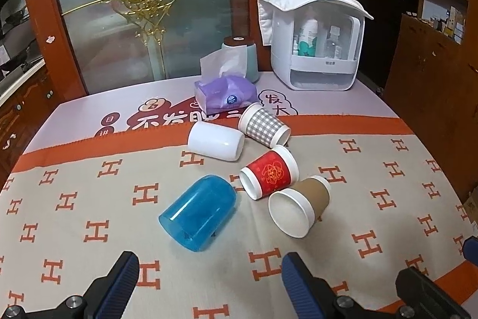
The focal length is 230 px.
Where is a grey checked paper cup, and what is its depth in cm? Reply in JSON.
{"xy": [264, 124], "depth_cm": 45.3}
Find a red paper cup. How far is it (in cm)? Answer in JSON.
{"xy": [269, 172], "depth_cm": 37.1}
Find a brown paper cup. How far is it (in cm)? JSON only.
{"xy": [298, 206], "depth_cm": 32.4}
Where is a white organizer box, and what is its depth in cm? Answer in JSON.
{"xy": [317, 50], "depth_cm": 57.0}
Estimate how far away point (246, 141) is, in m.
0.507
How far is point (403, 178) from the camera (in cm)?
41.2
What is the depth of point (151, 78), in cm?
81.0
